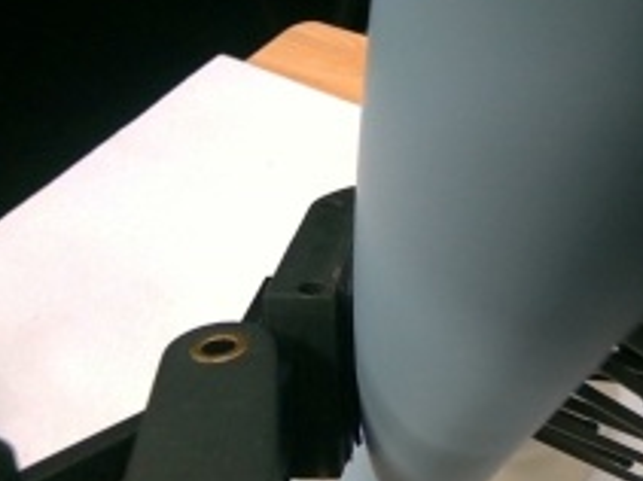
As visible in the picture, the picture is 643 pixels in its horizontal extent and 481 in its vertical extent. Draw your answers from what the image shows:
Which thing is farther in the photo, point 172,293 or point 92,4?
point 92,4

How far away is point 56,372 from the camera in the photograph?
0.45 m

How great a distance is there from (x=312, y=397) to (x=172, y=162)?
49.3 centimetres

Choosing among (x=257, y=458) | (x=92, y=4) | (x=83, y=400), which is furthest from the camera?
(x=92, y=4)

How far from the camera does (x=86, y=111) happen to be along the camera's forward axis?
118.2 cm

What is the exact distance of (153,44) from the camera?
1254 millimetres

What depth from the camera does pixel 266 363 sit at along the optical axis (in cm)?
7.4

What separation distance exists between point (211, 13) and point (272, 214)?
3.193ft

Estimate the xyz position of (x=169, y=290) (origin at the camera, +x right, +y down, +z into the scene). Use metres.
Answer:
(-0.097, 0.033, 0.461)

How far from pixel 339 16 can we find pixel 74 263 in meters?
1.26

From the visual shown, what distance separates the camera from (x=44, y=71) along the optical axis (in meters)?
1.11

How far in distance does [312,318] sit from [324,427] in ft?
0.04

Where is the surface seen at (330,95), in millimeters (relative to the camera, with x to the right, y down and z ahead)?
(9, -120, 553)

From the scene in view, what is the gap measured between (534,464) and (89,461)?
204 millimetres

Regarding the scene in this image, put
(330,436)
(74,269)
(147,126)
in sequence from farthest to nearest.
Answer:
(147,126) → (74,269) → (330,436)

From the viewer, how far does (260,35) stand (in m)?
1.45

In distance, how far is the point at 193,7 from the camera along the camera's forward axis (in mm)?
1301

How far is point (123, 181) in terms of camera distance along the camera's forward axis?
1.831 feet

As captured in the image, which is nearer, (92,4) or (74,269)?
(74,269)

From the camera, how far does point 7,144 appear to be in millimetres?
1090

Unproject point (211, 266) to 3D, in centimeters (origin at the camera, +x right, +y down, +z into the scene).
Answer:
(-7.0, 1.7, 46.3)

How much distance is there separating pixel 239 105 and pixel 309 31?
13.8 cm
